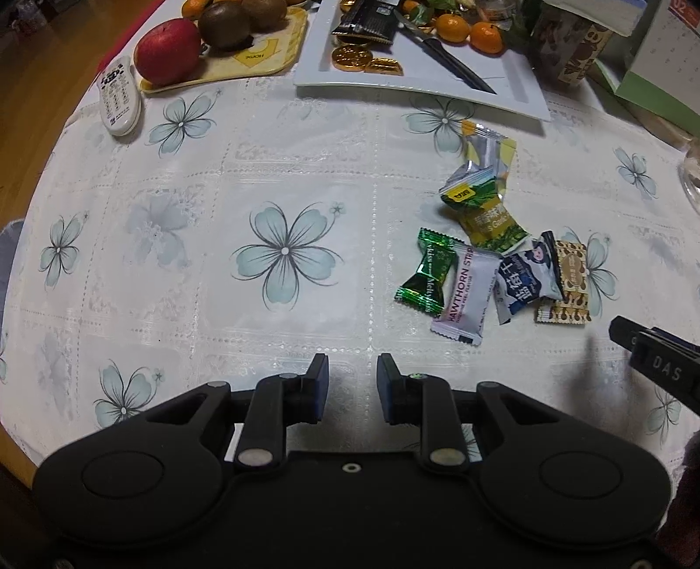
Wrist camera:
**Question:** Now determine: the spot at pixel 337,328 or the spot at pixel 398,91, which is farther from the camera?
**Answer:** spot at pixel 398,91

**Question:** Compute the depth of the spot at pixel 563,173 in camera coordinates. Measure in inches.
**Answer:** 9.9

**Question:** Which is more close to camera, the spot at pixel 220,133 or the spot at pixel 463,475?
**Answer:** spot at pixel 463,475

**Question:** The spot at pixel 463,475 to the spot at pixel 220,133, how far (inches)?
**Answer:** 11.9

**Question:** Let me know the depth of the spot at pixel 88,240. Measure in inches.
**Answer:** 9.1

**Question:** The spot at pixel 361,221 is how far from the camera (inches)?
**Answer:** 9.3

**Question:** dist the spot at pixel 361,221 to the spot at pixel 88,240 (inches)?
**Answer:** 10.1

